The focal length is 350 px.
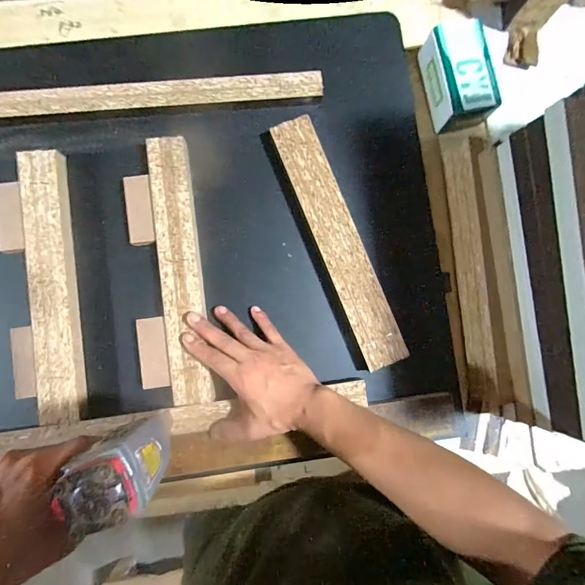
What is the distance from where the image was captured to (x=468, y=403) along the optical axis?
17.84 inches

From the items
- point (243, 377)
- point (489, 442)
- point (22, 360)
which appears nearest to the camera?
point (243, 377)

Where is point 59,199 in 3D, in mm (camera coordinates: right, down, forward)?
(-272, -108, 414)

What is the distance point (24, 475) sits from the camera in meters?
0.24

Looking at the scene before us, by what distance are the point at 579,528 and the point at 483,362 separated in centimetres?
155.4

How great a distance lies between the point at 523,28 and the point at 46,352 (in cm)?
71.2

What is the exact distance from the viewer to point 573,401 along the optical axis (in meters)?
0.33

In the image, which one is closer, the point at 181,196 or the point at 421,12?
the point at 181,196

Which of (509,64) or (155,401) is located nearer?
(155,401)

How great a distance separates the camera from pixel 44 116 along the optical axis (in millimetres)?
428

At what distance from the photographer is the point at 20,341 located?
0.41m

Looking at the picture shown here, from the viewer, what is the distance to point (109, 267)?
0.43 metres

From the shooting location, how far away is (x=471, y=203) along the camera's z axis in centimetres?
42.1

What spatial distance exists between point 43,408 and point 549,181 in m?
0.57

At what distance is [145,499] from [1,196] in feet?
1.25

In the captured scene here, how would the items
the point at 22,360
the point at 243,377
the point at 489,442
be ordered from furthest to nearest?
the point at 489,442 > the point at 22,360 > the point at 243,377

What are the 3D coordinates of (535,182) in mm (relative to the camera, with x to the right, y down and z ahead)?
(245, -111, 357)

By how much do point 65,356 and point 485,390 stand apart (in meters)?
0.49

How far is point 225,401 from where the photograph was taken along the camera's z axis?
0.40 metres

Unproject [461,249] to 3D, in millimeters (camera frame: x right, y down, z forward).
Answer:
(210, -53, 439)

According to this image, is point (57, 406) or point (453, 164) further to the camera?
point (453, 164)

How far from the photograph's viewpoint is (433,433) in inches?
16.18

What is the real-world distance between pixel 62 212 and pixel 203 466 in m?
0.34
